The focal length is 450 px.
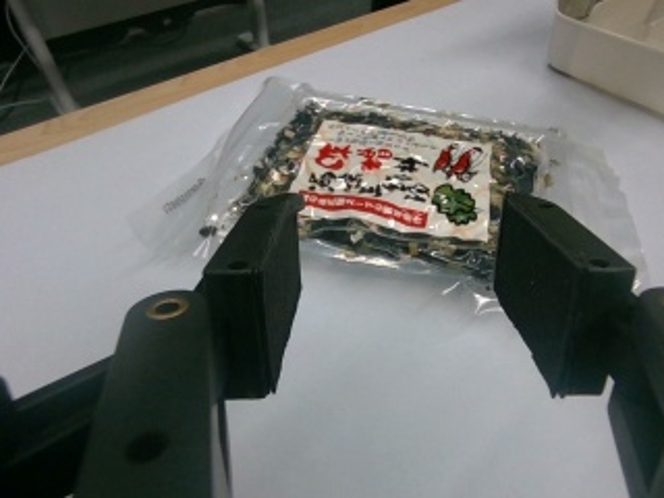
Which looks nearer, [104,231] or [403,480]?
[403,480]

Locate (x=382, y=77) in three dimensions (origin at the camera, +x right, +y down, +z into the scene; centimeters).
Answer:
(4.6, -15.3, 39.9)

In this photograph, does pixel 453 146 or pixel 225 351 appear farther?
pixel 453 146

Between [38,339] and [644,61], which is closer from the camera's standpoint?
[38,339]

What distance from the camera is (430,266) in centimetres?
23.0

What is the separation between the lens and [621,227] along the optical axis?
0.235 meters

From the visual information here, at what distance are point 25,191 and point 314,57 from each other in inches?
10.25

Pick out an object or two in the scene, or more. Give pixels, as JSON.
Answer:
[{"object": "clear seaweed packet", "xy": [403, 191]}]

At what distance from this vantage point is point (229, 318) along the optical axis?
8.2cm

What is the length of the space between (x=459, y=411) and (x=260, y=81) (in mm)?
318

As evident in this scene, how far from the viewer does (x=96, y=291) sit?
24.8cm

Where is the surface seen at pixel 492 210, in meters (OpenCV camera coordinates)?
(0.095, -0.023, 0.257)

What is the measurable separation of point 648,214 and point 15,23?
1.715m

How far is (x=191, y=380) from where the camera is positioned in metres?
0.064

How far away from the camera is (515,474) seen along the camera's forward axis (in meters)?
0.177

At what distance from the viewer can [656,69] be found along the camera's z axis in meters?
0.325

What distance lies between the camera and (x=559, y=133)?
1.027 feet

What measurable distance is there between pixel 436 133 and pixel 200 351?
0.921 ft
